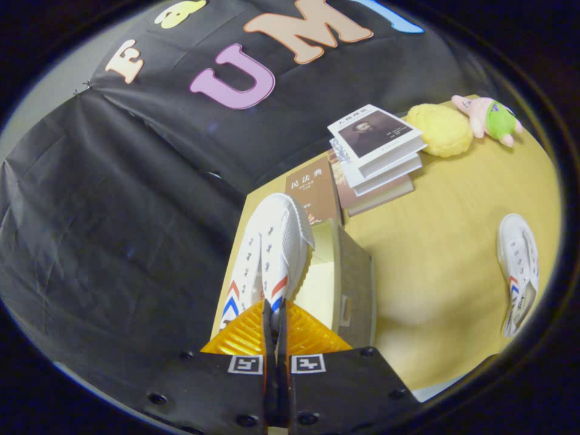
[request] Based on this photo, what's the distance between the brown book at <313, 193> and the surface at <411, 349>? I need it in cm. Number only.
[reply] 47.5
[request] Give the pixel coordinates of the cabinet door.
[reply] not in frame
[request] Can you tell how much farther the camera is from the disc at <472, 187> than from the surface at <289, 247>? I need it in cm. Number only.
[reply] not visible
[request] Can the camera see the open storage box right now? True or false?
[reply] true
